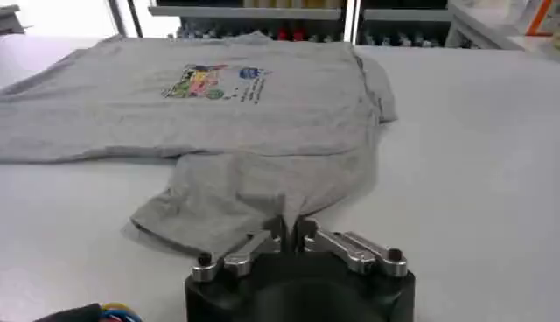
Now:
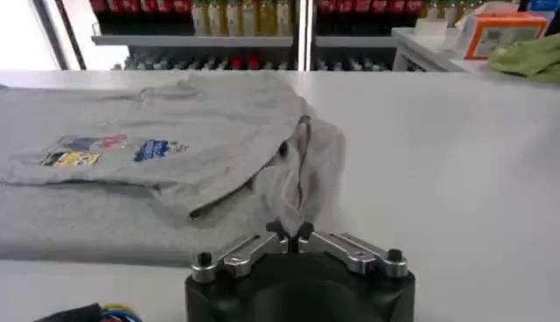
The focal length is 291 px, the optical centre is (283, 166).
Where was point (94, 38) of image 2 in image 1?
[150, 8]
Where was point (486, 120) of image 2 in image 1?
[530, 101]
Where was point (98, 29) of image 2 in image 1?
[154, 0]
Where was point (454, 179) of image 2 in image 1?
[479, 156]
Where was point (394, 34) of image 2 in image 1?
[449, 7]
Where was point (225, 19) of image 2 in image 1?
out of view
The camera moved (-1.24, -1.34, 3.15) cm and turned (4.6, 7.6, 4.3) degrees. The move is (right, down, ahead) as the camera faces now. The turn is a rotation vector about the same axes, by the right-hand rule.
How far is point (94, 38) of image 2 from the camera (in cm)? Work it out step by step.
Same point in image 1: (150, 8)
Lens distortion: small
Corrected for the turn = (150, 8) rotated by (-4.6, -7.6, -4.3) degrees = (95, 39)
Shift in x = 95 - 94 = 1 px, too small to triangulate
Depth by eye ≈ 128.5 cm
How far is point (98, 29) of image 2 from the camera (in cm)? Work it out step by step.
Same point in image 1: (154, 0)
Lens distortion: small
Corrected for the turn = (154, 0) rotated by (-4.6, -7.6, -4.3) degrees = (99, 31)
Shift in y = 31 - 29 = 2 px, too small to triangulate
Depth by eye ≈ 130.1 cm
